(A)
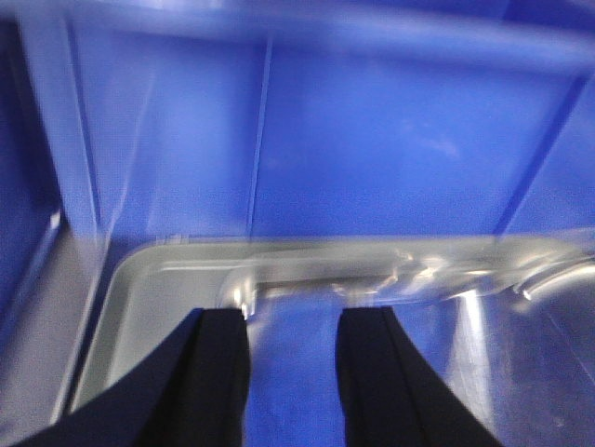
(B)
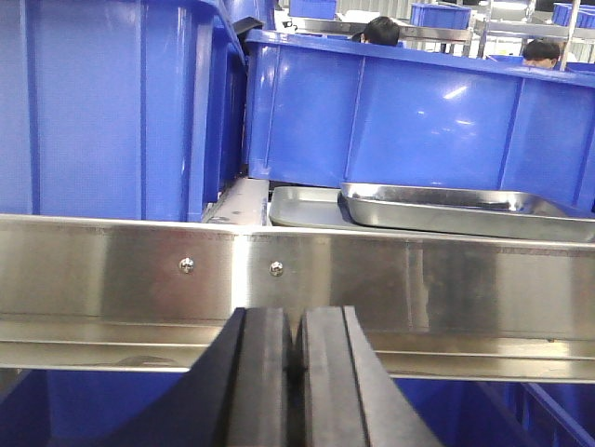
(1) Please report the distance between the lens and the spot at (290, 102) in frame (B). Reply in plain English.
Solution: Seen from the camera, the spot at (290, 102) in frame (B) lies at a depth of 0.537 m.
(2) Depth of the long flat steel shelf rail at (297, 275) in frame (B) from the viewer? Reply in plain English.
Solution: From where the picture was taken, the long flat steel shelf rail at (297, 275) in frame (B) is about 0.300 m away.
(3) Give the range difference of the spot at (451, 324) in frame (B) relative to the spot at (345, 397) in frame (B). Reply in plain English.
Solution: The front-to-back separation from the spot at (345, 397) in frame (B) back to the spot at (451, 324) in frame (B) is 0.229 m.
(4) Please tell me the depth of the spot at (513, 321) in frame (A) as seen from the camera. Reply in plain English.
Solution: The depth of the spot at (513, 321) in frame (A) is 0.311 m.
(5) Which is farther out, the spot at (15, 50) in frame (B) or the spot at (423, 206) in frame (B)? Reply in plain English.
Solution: Ranking the spot at (15, 50) in frame (B) and the spot at (423, 206) in frame (B) by depth, the farther comes out as the spot at (423, 206) in frame (B).
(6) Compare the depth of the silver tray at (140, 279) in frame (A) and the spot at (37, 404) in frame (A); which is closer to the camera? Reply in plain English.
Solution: Looking at the silver tray at (140, 279) in frame (A) and the spot at (37, 404) in frame (A), what sits nearer the lens is the spot at (37, 404) in frame (A).
